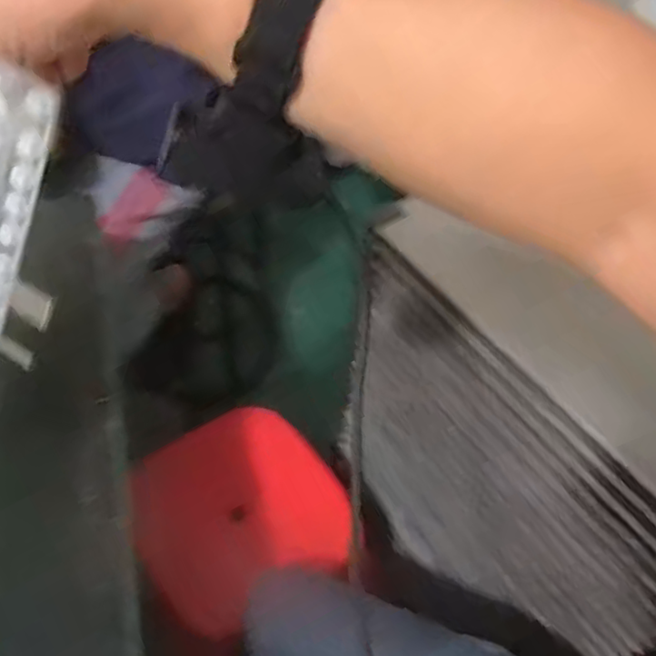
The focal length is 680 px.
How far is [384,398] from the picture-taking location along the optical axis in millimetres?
910

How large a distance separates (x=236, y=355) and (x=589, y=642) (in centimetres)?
80.3

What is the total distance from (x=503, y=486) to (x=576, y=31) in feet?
2.01

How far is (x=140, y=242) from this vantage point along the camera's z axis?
1.20 meters

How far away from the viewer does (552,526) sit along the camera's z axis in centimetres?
73.3

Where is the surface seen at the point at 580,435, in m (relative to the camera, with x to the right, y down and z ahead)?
(0.217, 0.095, 0.634)

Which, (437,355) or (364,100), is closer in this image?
(364,100)

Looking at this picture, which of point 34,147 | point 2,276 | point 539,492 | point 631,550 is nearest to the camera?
point 34,147

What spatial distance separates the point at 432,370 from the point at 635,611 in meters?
0.30

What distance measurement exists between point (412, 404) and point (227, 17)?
2.171 feet

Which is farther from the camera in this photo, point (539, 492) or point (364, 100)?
point (539, 492)

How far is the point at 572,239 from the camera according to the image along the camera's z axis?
0.896 ft

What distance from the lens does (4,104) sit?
1.038 feet

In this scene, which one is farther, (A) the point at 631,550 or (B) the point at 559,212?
(A) the point at 631,550

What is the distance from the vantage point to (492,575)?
878 millimetres

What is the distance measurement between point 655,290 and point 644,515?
0.41 metres

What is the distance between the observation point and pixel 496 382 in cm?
70.3

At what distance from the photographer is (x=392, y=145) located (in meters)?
0.27

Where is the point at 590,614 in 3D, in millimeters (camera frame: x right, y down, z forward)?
(265, 296, 744)

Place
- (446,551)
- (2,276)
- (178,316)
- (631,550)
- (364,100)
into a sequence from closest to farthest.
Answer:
1. (364,100)
2. (2,276)
3. (631,550)
4. (446,551)
5. (178,316)

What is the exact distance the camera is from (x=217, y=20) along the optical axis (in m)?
0.25

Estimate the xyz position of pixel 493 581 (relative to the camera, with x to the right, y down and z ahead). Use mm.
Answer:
(201, 316, 880)
